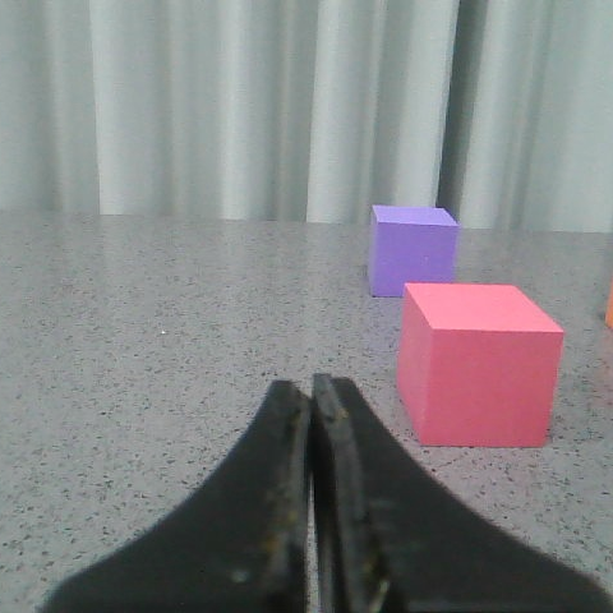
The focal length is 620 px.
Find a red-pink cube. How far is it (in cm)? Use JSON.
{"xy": [479, 348], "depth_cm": 28.3}
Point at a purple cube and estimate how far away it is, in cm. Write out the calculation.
Location: (414, 239)
Edges: (371, 250), (455, 253)
Apparent size = sqrt((455 - 371)**2 + (253 - 250)**2) = 84 px
Physical size ~ 6.4 cm
Depth = focal length * physical size / apparent size = 620 * 6.4 / 84 = 47.2 cm
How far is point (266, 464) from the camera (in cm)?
8.7
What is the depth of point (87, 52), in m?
0.663
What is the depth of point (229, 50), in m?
0.653
